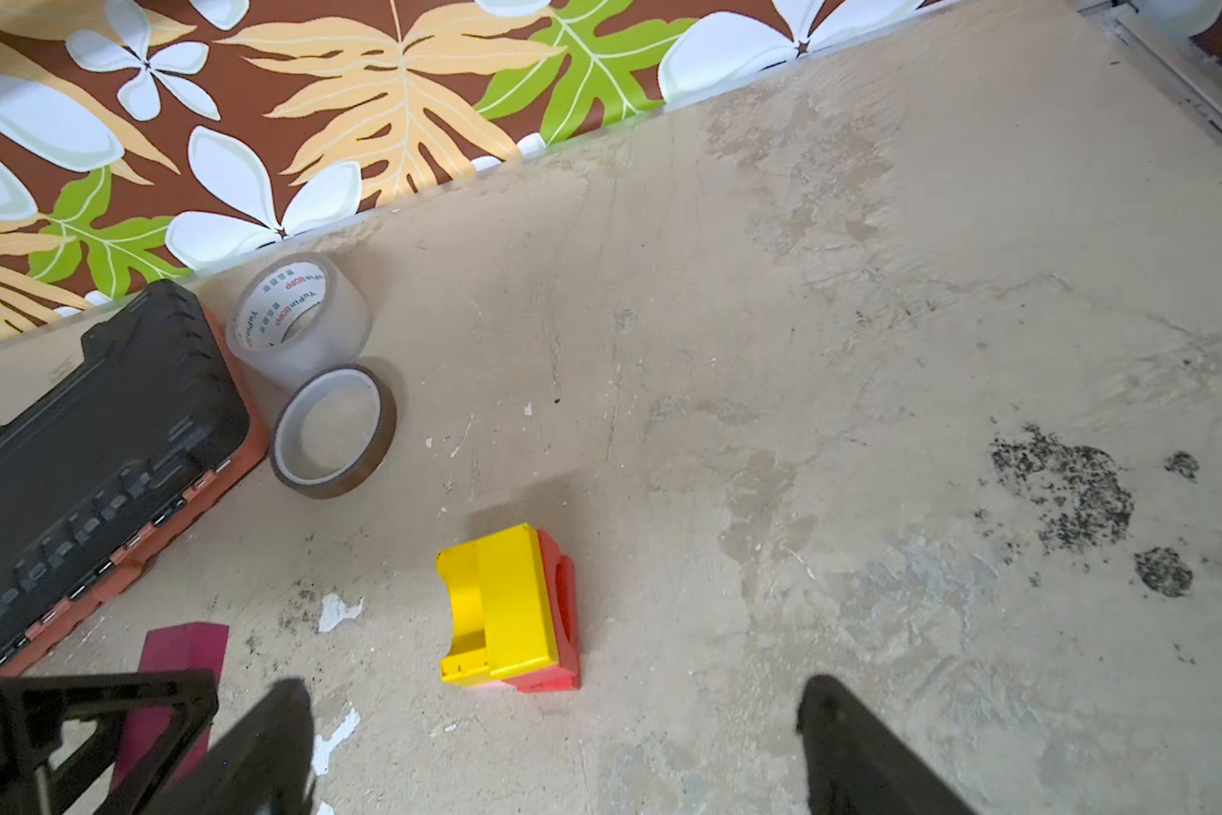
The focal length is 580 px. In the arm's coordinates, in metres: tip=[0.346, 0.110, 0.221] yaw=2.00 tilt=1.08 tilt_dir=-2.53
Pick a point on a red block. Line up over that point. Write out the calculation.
Red block: pixel (532, 679)
Spot straight below the gripper: (696, 759)
Error right in the picture ~ -0.065 m
Error up in the picture ~ 0.030 m
Picture right, in the arm's axes = (cos(yaw), sin(yaw)) = (cos(2.00), sin(2.00)) = (-0.416, 0.909)
Picture up, in the arm's axes = (-sin(yaw), cos(yaw)) = (-0.909, -0.416)
Move = error right * picture right + error up * picture up = -0.065 * (-0.416, 0.909) + 0.030 * (-0.909, -0.416) = (0.000, -0.072) m
Target = tip + move = (0.346, 0.110) + (0.000, -0.072) = (0.346, 0.038) m
Length of the move = sqrt(0.000**2 + (-0.072)**2) = 0.072 m
Lined up to begin with (within 0.02 m)? 0.072 >= 0.02, so no
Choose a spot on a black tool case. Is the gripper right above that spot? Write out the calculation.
Black tool case: pixel (98, 461)
Spot straight below the gripper: (696, 759)
Error right in the picture ~ -0.367 m
Error up in the picture ~ 0.167 m
Picture right, in the arm's axes = (cos(yaw), sin(yaw)) = (cos(2.00), sin(2.00)) = (-0.416, 0.909)
Picture up, in the arm's axes = (-sin(yaw), cos(yaw)) = (-0.909, -0.416)
Move = error right * picture right + error up * picture up = -0.367 * (-0.416, 0.909) + 0.167 * (-0.909, -0.416) = (0.001, -0.403) m
Target = tip + move = (0.346, 0.110) + (0.001, -0.403) = (0.347, -0.293) m
Length of the move = sqrt(0.001**2 + (-0.403)**2) = 0.403 m
Lined up (within 0.02 m)? 0.403 >= 0.02, so no
